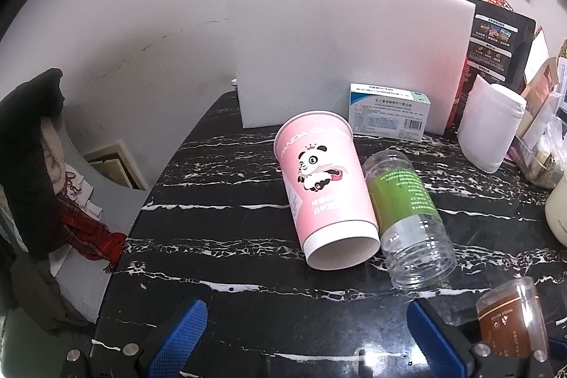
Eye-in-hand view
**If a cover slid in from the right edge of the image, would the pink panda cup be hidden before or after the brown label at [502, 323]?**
After.

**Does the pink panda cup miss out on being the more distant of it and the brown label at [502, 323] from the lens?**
No.

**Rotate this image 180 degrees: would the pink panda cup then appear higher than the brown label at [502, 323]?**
No.

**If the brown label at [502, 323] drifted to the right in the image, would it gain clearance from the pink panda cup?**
Yes.

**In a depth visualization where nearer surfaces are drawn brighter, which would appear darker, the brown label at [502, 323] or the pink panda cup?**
The pink panda cup.

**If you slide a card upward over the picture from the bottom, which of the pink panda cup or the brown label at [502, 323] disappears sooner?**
The brown label.

